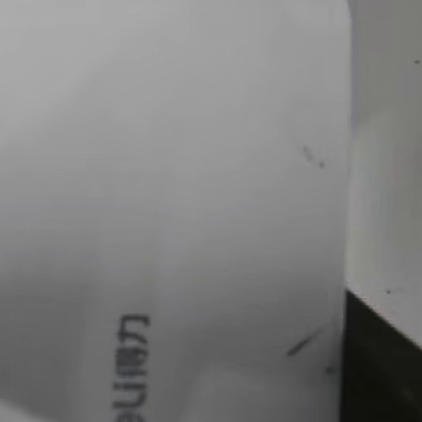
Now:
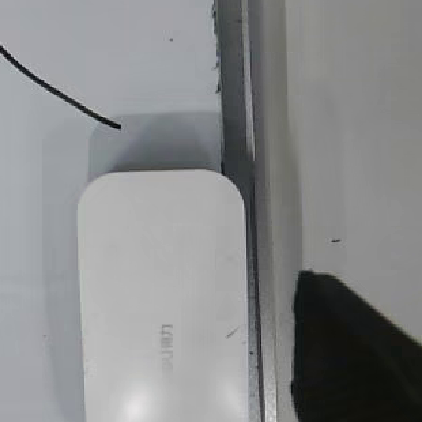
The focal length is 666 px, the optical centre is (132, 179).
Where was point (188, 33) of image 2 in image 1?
out of view
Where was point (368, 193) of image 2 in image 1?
out of view
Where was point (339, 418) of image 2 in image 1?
on the gripper
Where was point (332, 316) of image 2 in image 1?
on the gripper
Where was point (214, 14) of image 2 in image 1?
out of view
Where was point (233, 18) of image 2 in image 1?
out of view
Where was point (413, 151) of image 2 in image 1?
out of view
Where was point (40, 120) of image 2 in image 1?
out of view
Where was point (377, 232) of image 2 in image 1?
out of view
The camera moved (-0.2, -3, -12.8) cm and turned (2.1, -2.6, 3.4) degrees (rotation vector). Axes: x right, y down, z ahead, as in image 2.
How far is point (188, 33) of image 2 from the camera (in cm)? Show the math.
Same point in image 1: out of view, so can't triangulate
Estimated depth ≈ 25.5 cm
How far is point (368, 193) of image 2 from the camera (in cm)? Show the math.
Same point in image 1: out of view, so can't triangulate
Estimated depth ≈ 27.1 cm
